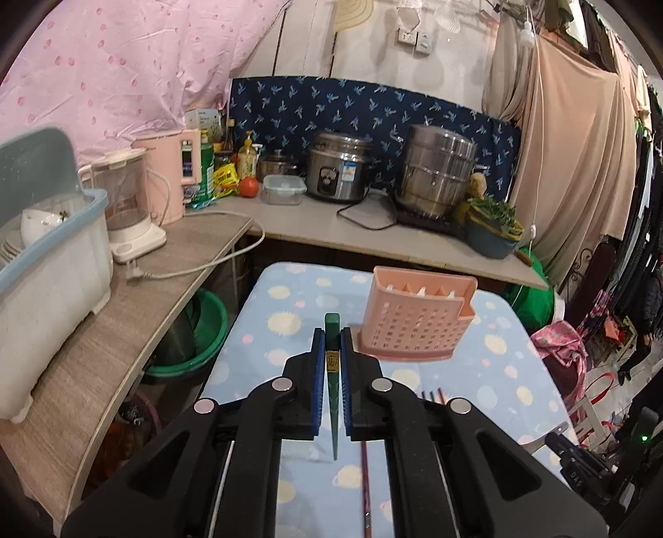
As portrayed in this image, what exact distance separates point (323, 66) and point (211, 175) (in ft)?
2.633

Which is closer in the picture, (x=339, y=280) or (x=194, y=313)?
(x=339, y=280)

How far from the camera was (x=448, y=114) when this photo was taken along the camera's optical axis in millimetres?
940

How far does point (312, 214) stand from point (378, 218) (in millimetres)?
239

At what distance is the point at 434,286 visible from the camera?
1.339 feet

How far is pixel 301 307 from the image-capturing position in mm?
505

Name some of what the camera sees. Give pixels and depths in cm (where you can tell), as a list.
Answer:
- dish rack (59, 303)
- rice cooker (337, 169): 86.2 cm
- green chopstick (332, 331): 11.9 cm
- pink perforated utensil holder (414, 317): 36.4 cm
- steel steamer pot (437, 174): 75.4 cm

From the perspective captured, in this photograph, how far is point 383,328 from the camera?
0.383m

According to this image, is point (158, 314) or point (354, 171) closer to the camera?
point (158, 314)

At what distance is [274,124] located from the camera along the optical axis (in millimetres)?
1061

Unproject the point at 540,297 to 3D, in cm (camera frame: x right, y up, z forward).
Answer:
(90.3, -12.6, 82.6)

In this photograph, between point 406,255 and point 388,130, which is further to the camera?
point 388,130

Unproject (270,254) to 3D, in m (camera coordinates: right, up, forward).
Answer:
(-0.201, 0.044, 0.814)

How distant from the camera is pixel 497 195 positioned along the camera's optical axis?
100.1 cm

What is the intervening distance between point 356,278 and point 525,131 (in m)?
1.112

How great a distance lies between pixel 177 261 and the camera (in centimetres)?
44.9

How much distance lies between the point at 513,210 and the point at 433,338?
62.1 centimetres

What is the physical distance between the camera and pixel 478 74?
0.882 metres
